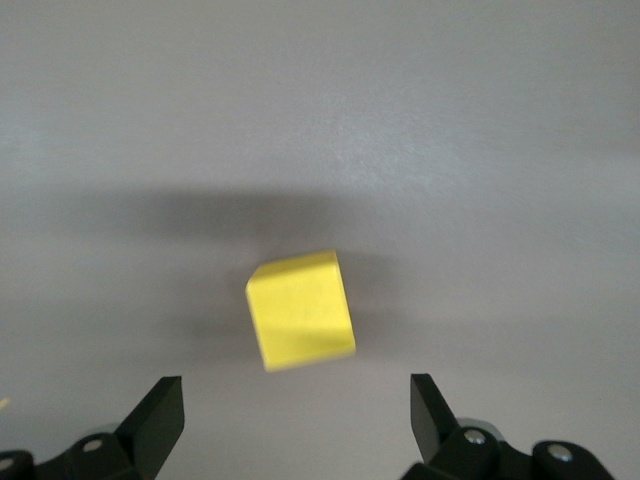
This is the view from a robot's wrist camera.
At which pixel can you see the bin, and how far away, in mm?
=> The camera can't see the bin from here.
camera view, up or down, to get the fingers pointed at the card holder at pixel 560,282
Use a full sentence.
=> This photo doesn't show any card holder.
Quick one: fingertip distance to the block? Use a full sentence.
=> The gap from the gripper tips to the block is around 38 millimetres.
